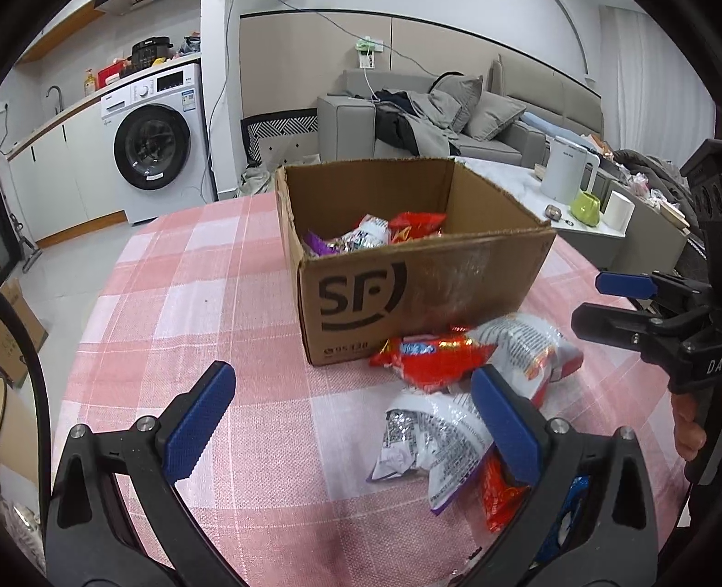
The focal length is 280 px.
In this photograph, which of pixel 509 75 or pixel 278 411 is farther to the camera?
pixel 509 75

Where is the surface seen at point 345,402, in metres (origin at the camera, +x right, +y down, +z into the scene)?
(-0.011, 0.078, 0.191)

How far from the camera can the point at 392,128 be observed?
1160 mm

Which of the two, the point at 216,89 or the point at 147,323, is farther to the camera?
the point at 216,89

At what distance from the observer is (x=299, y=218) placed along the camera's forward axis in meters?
0.279

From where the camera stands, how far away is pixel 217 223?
374 mm

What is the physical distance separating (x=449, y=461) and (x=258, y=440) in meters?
0.122

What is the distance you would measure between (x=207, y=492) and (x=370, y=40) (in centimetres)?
217.3

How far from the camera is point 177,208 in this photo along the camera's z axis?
1.282 meters

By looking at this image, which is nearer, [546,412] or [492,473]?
[492,473]

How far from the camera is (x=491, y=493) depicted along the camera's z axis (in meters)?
0.119

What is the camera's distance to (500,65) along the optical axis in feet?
4.955

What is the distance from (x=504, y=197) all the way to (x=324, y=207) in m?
0.179

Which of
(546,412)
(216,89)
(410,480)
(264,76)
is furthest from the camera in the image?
(264,76)

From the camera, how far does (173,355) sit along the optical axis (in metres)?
0.205

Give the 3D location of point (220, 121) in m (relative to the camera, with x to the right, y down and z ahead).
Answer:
(-0.710, -0.871, 1.115)

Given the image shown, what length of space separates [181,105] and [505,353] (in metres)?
1.563

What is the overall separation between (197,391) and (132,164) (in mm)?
1623

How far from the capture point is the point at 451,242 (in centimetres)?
15.8

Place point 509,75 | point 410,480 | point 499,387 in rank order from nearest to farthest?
1. point 499,387
2. point 410,480
3. point 509,75

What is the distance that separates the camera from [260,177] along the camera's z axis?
154.9 cm

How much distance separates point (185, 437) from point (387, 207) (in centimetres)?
28.4

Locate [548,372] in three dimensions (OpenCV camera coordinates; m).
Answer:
(0.126, 0.054, 0.155)
